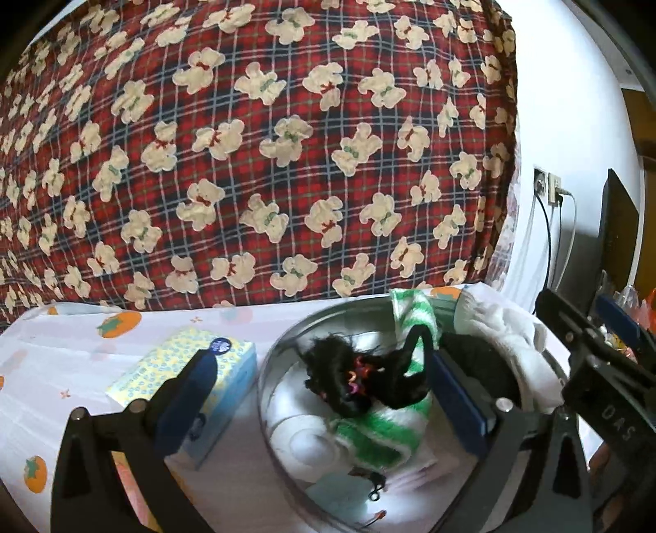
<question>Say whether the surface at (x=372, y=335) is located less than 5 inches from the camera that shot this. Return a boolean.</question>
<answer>false</answer>
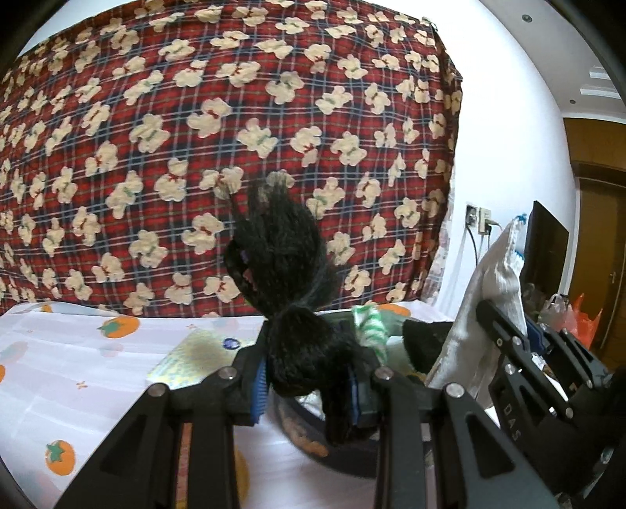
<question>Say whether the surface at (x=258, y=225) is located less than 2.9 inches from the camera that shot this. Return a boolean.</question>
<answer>false</answer>
